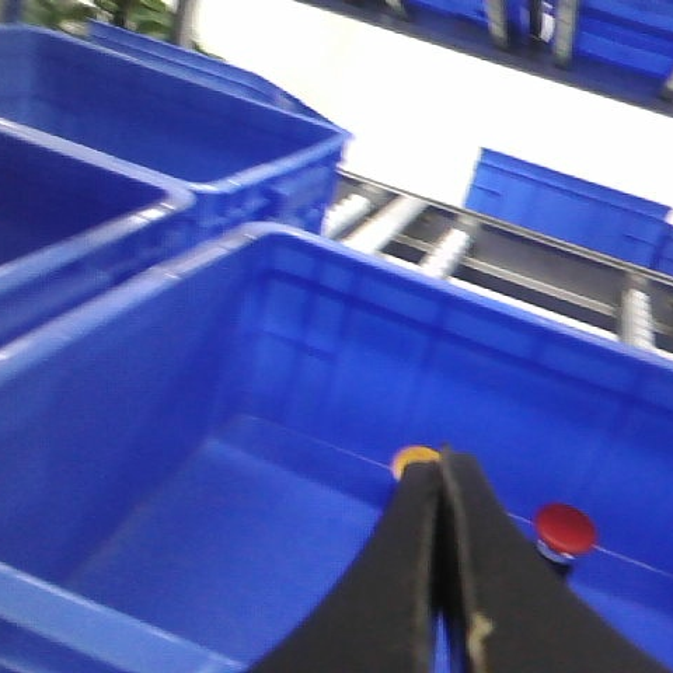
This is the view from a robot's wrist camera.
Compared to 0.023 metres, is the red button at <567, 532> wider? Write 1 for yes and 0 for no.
1
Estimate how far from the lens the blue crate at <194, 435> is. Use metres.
0.476 metres
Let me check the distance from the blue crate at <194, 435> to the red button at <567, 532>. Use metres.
0.256 metres
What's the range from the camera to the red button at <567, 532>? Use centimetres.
41.5 centimetres
